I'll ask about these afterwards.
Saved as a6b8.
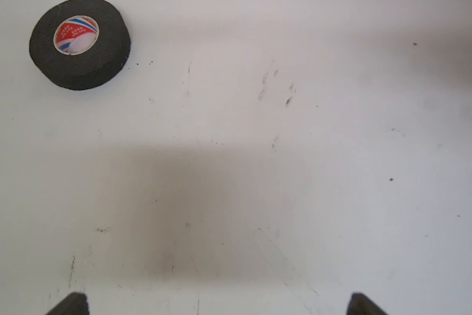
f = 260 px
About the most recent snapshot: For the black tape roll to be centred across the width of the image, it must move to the right.
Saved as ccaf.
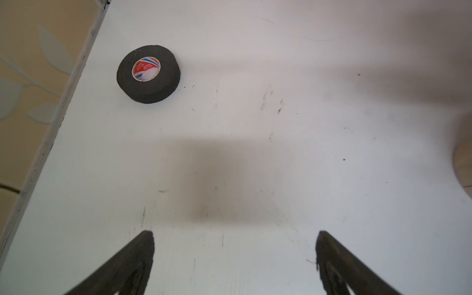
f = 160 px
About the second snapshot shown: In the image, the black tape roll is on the left.
